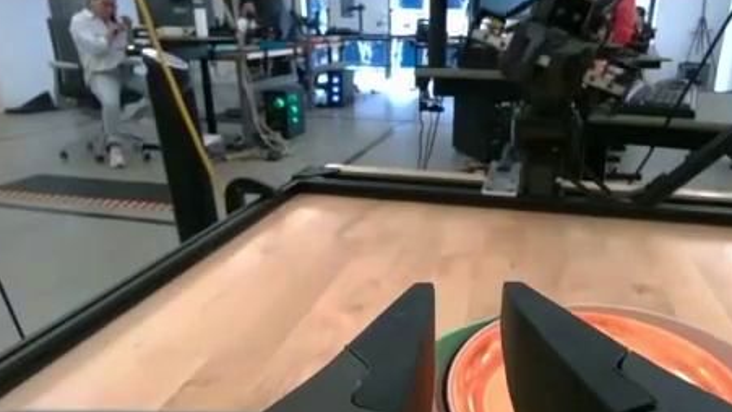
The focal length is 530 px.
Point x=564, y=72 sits 53 centimeters from the camera.
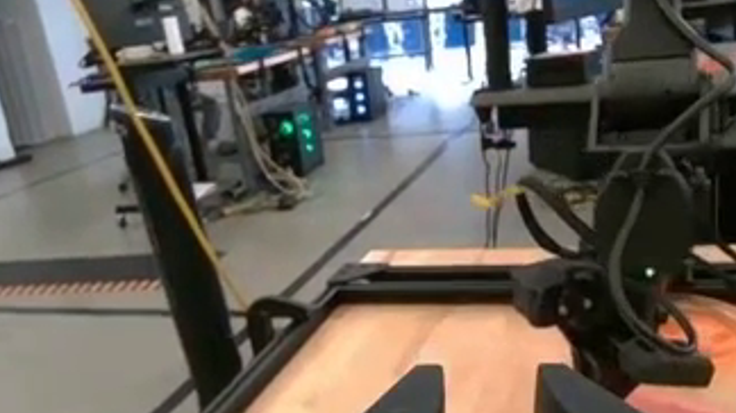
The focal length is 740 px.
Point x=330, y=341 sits 79 centimeters from the camera.
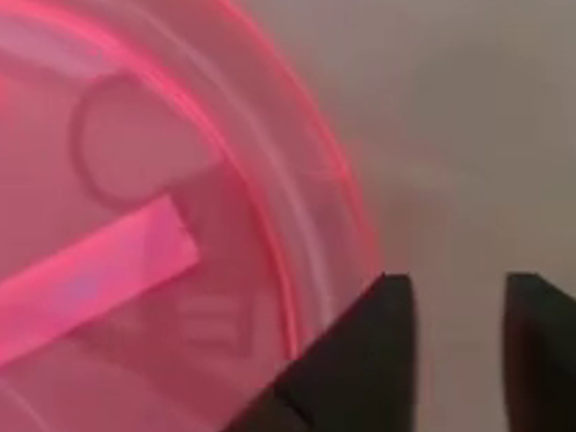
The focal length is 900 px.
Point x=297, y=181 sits 14 centimeters from the camera.
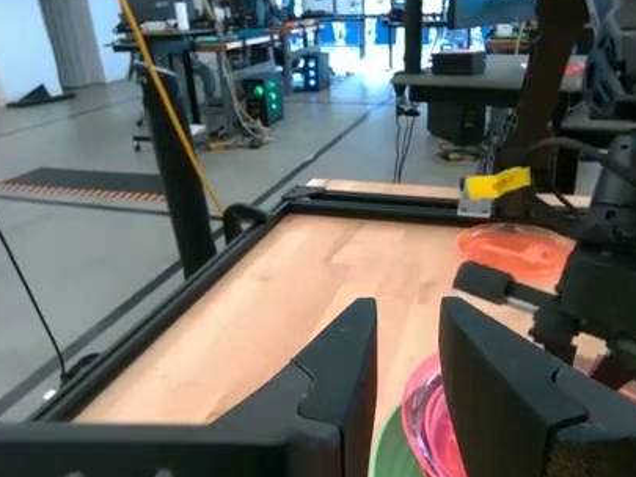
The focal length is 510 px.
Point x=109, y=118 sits 573 centimeters from the camera.
